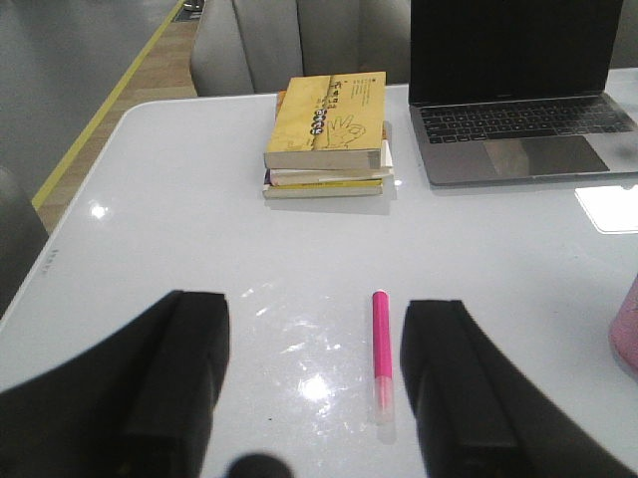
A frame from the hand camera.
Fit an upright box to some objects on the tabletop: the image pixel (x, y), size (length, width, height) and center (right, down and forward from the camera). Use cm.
- pink marker pen: [383, 370], [11.7, 1.5, 1.7], [5.7, 10.2, 44.3] cm

